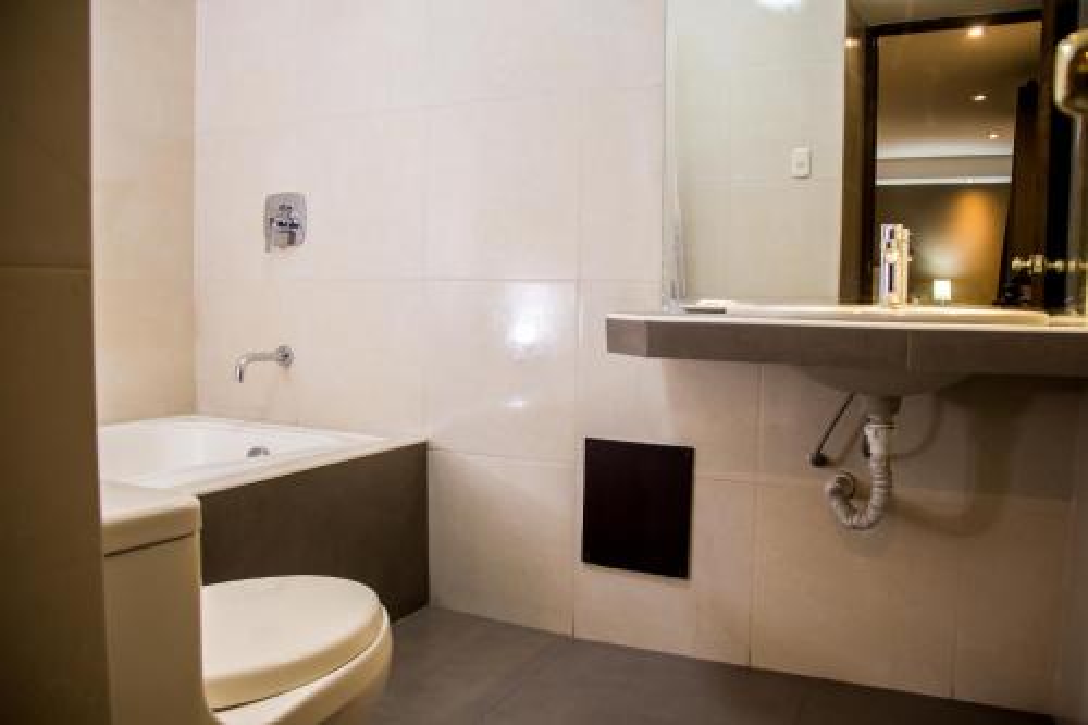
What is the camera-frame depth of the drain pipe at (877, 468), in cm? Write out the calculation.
Edge pixels: (869, 396), (859, 530)
Real size parallel to the image plane ≈ 28.8 cm
Size in pixels = √((869 − 859)² + (530 − 396)²) = 134 px
Focal length ≈ 840 px
Distance from the camera = focal length × real size ÷ size in pixels = 840 × 28.8 ÷ 134 = 180.5 cm
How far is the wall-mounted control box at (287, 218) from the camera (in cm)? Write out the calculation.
Edge pixels: (285, 191), (285, 249)
Real size parallel to the image plane ≈ 18.2 cm
Size in pixels = 249 − 191 = 58 px
Distance from the camera = focal length × real size ÷ size in pixels = 840 × 18.2 ÷ 58 = 263.6 cm
